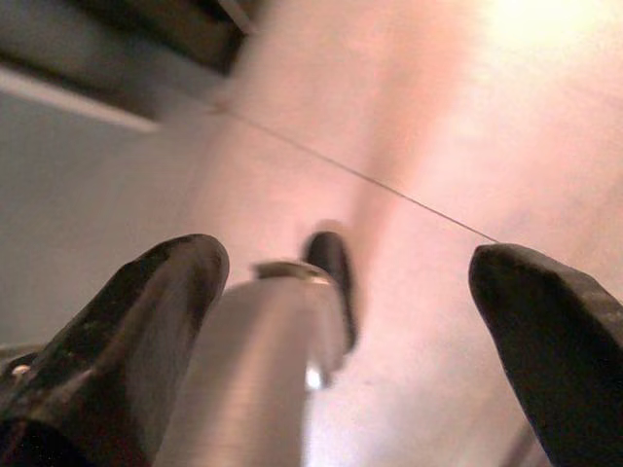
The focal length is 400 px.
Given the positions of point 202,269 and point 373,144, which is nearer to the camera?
point 202,269

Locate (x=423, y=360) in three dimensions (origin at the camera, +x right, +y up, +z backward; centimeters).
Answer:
(17.2, -20.1, -59.8)

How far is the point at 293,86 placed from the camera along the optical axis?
1.969 feet

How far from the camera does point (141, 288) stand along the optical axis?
6.8cm

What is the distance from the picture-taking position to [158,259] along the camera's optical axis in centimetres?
7.7

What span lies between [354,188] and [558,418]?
53.7 centimetres

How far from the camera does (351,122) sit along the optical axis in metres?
0.588

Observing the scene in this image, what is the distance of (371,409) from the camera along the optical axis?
2.021 feet

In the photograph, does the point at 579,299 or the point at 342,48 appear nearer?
the point at 579,299

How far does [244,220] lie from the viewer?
64.2 centimetres

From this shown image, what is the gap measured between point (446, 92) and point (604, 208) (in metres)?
0.268

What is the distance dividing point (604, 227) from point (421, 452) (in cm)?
42.5

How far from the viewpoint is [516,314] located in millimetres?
84

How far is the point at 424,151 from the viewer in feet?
1.877

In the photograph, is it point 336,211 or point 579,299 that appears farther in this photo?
point 336,211

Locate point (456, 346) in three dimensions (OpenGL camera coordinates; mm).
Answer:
(217, -177, -588)

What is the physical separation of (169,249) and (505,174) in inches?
22.37

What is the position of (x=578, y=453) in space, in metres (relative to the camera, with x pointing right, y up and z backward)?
(0.046, -0.039, -0.068)

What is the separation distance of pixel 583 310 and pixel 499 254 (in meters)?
0.026

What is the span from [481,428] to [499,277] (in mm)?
618

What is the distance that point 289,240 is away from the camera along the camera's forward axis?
63.1 cm
